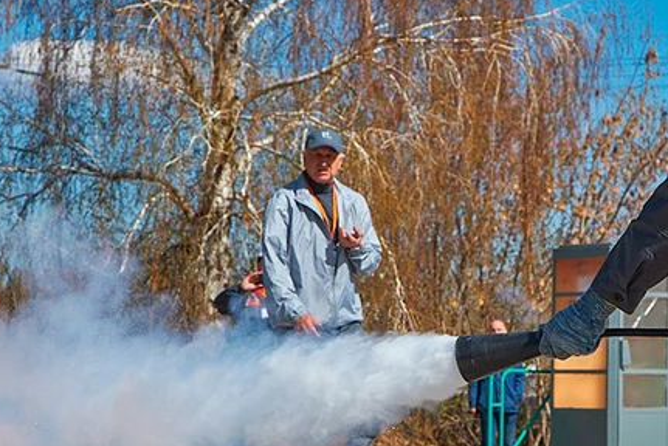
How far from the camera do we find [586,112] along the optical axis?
2418 cm

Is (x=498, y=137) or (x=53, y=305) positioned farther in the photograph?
(x=498, y=137)

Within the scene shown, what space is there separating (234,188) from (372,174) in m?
1.50

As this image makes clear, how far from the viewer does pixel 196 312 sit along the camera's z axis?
19832 mm

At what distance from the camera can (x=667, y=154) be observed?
82.8ft

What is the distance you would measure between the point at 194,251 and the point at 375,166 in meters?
2.17

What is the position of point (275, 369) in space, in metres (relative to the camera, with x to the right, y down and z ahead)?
(-0.19, 0.46, 5.97)

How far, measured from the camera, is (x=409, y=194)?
21.2 m

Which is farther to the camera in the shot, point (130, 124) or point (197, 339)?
point (130, 124)

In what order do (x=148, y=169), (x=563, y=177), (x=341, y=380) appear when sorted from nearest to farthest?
(x=341, y=380) < (x=148, y=169) < (x=563, y=177)

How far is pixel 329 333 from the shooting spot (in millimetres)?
11698

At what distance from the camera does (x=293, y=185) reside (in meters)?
12.1

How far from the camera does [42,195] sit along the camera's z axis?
20.5 meters

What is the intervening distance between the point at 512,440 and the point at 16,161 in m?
6.17

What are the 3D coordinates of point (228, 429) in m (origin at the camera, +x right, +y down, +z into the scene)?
(-0.33, 0.65, 5.98)

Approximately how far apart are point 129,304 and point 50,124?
47.4 feet

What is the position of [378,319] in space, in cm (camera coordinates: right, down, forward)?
(51, 110, 2142)

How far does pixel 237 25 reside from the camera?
831 inches

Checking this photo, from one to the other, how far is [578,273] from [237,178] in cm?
438

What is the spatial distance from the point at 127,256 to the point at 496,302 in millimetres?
5351

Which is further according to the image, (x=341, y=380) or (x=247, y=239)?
(x=247, y=239)

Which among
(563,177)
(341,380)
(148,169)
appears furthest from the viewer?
(563,177)

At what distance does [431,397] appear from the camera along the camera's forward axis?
562 cm
